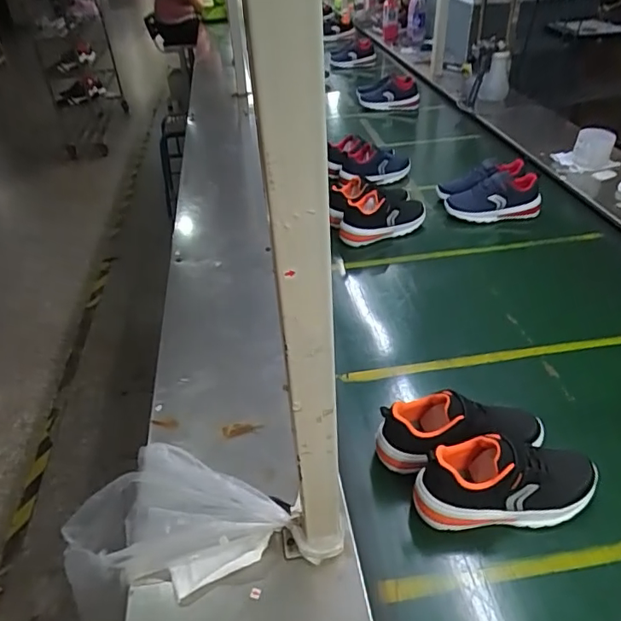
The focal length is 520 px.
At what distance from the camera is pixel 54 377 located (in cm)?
190.8

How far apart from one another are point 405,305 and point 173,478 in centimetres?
57.4

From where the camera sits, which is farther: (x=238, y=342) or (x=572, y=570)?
(x=238, y=342)

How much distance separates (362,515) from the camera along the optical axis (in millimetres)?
779

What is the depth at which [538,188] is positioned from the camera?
133.0cm

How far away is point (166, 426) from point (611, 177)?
1406 mm

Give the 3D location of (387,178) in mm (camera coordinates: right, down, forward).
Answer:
(227, -387, 1515)

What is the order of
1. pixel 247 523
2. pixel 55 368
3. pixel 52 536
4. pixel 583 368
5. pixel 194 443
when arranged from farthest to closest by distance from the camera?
pixel 55 368 > pixel 52 536 > pixel 583 368 > pixel 194 443 > pixel 247 523

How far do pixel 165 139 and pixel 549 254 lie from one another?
6.677ft

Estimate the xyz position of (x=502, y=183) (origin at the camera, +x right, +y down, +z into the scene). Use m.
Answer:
(0.498, -0.330, 1.343)

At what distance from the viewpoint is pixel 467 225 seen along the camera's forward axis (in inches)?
52.90

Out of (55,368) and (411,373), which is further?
(55,368)

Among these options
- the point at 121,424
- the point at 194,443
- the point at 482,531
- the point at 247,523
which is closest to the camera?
the point at 247,523

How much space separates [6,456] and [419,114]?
79.10 inches

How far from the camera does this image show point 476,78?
2195 millimetres

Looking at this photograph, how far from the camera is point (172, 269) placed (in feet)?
3.692

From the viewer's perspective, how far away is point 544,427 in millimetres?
752

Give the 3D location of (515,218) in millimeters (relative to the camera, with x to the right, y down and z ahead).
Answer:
(532, -238, 1338)

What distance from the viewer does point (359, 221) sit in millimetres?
1226

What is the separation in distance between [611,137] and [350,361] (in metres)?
1.084

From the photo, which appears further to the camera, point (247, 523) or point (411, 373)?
point (411, 373)

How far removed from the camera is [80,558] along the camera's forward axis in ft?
2.245

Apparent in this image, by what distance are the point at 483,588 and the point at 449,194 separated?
1.031 meters
